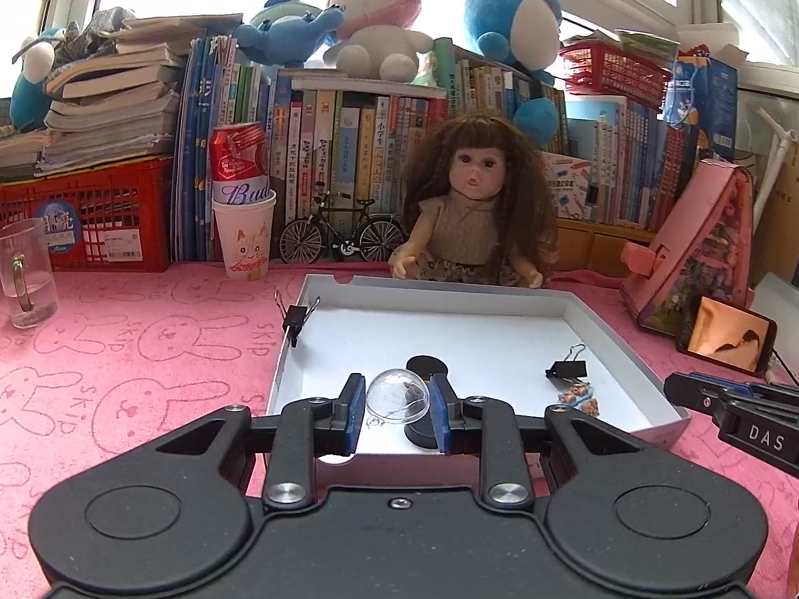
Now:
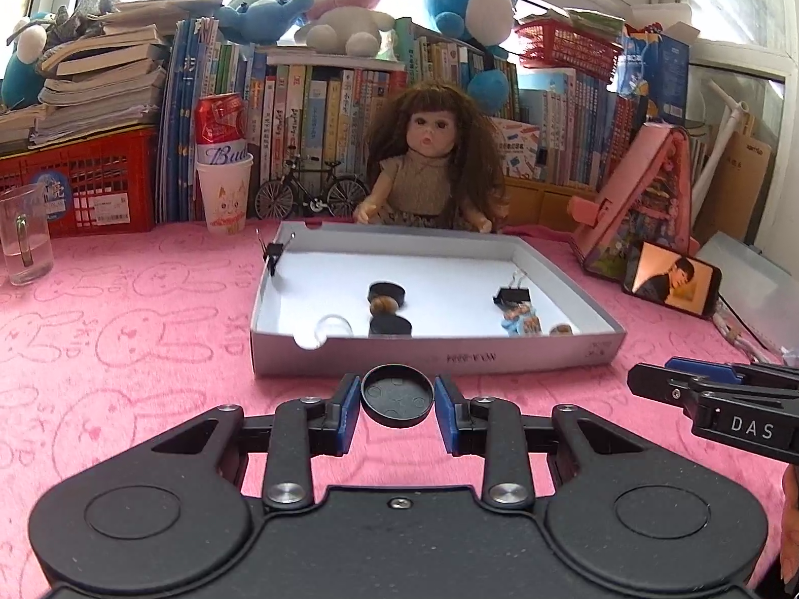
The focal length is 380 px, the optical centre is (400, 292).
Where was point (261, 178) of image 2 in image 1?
[287, 217]
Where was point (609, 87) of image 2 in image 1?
[659, 116]
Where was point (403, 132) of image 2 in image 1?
[446, 170]
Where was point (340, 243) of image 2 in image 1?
[374, 299]
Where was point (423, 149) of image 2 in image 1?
[468, 190]
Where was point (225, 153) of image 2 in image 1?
[243, 191]
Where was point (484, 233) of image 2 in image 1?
[534, 288]
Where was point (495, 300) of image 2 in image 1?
[548, 373]
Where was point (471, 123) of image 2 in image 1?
[522, 162]
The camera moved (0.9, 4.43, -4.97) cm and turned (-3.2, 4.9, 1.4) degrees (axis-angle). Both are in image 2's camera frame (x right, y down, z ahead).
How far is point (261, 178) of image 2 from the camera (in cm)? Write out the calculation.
Same point in image 1: (287, 217)
Lens distortion: too large to triangulate
Depth ≈ 52.1 cm
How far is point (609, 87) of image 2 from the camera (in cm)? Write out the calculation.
Same point in image 1: (659, 116)
Lens distortion: too large to triangulate
Depth ≈ 62.0 cm
